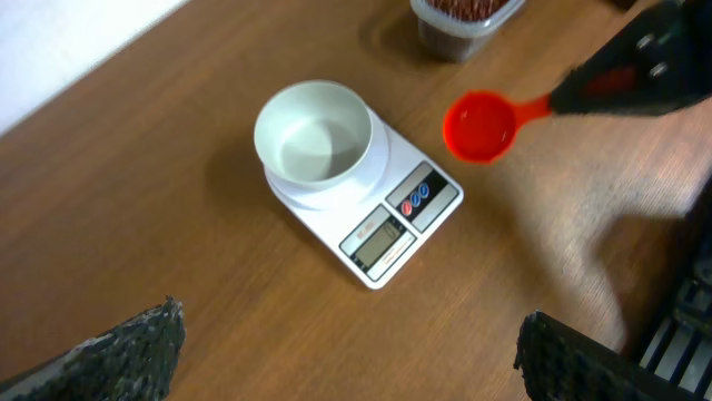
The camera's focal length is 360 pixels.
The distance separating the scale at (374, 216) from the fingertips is 0.299 meters.
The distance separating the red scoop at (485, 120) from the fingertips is 0.246 meters.
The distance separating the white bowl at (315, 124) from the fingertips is 0.345 meters.
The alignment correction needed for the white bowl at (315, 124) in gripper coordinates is 0.047 meters left and 0.031 meters down.
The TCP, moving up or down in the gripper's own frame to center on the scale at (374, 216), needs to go 0.116 meters down.
